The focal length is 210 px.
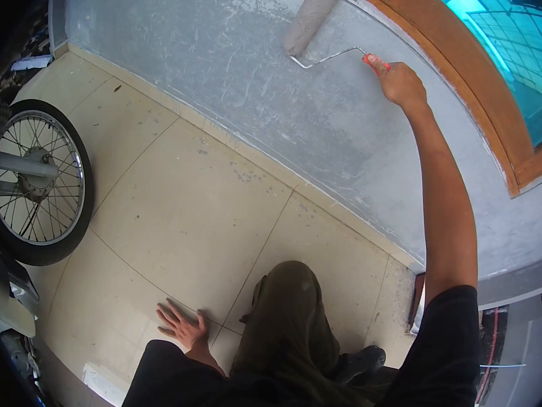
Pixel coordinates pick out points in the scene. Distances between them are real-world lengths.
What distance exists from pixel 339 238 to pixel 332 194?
0.643 ft

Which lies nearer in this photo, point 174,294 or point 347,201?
point 174,294

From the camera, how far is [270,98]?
0.575 metres

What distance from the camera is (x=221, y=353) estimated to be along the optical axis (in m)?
0.528

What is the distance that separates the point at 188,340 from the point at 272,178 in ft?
2.221

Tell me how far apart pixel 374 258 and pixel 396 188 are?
16.45 inches

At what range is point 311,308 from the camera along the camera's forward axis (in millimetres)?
548

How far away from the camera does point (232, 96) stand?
0.632 metres

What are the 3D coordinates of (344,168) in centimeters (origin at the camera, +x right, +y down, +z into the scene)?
(24.6, -11.7, 66.5)

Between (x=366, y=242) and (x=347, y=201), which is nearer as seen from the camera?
(x=347, y=201)

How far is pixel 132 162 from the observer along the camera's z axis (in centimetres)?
67.1

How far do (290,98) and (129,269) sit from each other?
726 mm

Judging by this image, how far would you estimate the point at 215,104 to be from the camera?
68.1 cm

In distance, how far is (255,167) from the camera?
84.1cm

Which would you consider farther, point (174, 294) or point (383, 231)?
point (383, 231)

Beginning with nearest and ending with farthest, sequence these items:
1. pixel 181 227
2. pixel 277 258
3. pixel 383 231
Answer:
pixel 181 227, pixel 277 258, pixel 383 231

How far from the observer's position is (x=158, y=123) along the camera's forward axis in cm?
74.9

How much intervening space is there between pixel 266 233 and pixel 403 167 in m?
0.521

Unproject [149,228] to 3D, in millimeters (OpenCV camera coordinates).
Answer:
(-417, 85, 619)

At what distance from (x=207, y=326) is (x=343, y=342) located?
1.804ft

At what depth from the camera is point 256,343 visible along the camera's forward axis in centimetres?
45.3

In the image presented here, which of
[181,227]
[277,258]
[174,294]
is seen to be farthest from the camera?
[277,258]

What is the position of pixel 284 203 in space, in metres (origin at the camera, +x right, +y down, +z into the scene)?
(0.055, 0.002, 0.819)
